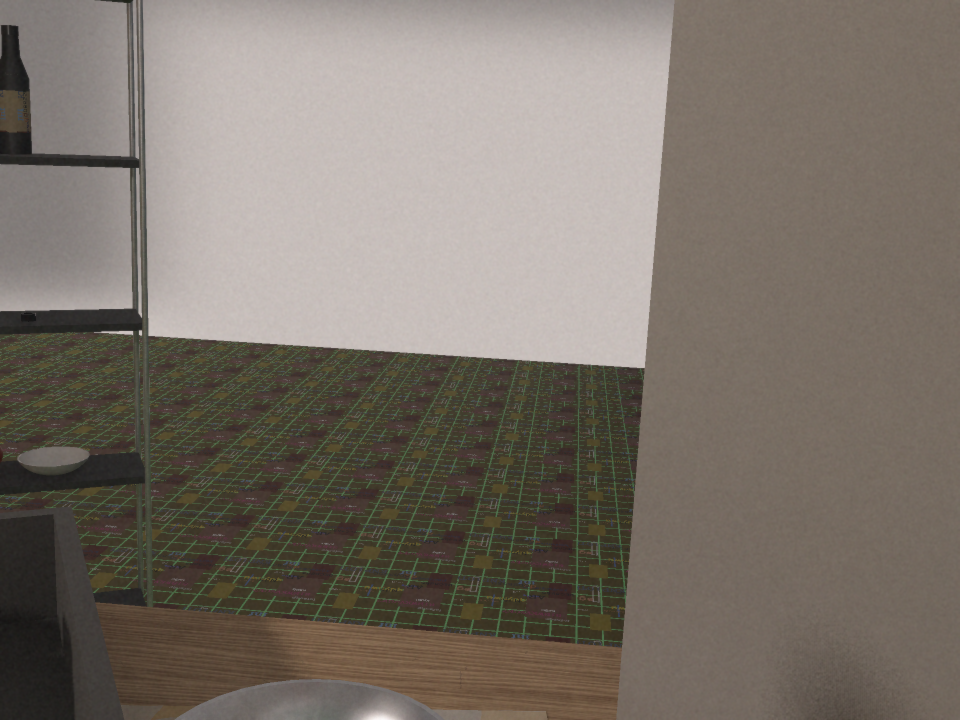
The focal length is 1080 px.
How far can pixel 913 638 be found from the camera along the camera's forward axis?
12.79 inches

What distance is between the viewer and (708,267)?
41.3 centimetres

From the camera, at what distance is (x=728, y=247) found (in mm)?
401

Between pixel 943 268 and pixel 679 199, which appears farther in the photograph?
pixel 679 199

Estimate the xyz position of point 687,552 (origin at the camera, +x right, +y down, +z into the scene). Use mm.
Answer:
(83, 77, 434)

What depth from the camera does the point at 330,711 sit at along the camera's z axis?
1.864 ft

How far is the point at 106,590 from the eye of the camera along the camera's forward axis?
7.778ft

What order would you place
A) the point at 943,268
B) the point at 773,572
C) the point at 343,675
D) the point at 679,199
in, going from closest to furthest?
the point at 943,268 < the point at 773,572 < the point at 679,199 < the point at 343,675

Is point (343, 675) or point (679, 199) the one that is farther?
point (343, 675)

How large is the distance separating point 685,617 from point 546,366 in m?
4.417

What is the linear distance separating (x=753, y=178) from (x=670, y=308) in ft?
0.233

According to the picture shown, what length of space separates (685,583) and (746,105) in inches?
7.39

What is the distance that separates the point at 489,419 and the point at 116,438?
1.280 m

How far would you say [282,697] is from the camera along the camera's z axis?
0.566 m

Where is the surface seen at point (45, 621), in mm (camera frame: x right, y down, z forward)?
(-285, 171, 710)

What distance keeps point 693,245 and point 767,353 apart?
0.198ft

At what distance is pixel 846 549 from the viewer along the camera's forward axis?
35.0 centimetres

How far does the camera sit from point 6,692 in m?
0.622

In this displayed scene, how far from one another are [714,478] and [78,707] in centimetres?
35.7

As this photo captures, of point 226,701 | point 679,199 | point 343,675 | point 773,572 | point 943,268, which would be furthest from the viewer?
point 343,675

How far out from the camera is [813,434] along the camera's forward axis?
362 millimetres

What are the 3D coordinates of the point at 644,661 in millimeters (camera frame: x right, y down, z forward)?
(71, 130, 468)
